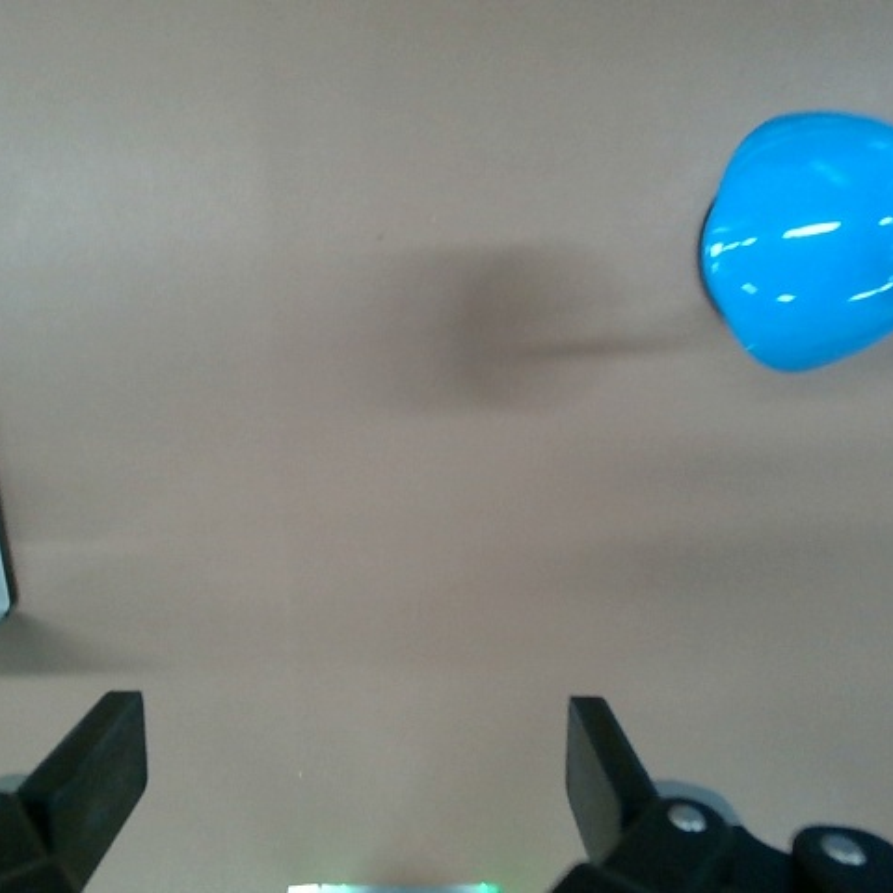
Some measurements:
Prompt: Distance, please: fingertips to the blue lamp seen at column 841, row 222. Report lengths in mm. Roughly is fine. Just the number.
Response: 271

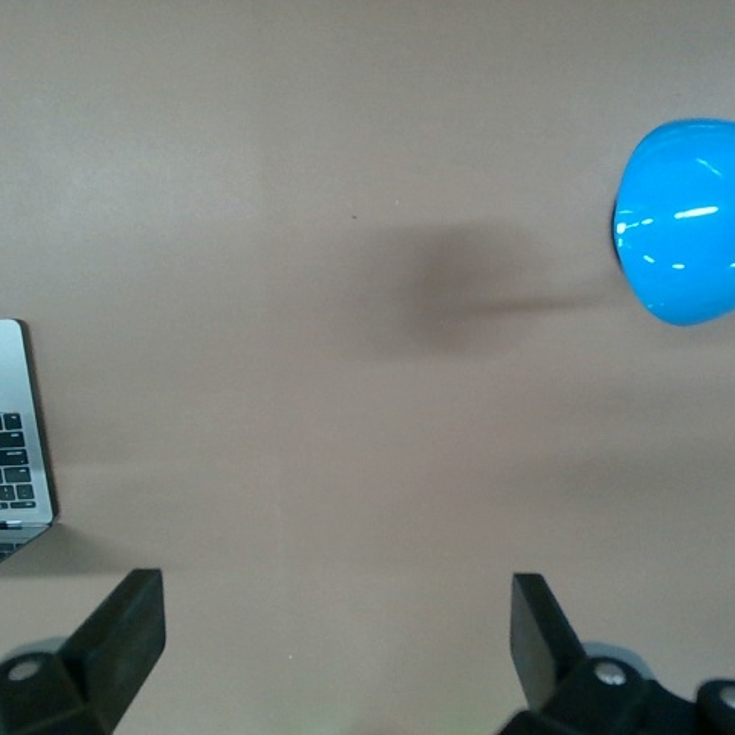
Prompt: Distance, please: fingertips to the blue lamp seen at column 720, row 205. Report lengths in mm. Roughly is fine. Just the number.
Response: 268

